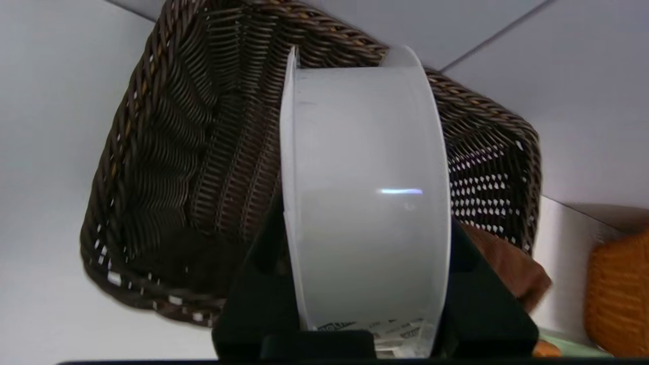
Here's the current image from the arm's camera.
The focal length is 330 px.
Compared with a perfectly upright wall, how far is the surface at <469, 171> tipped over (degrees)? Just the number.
11

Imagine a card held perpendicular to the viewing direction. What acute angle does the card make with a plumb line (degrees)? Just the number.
68

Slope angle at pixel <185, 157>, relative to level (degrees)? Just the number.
66

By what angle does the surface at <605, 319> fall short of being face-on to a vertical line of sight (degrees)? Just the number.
74

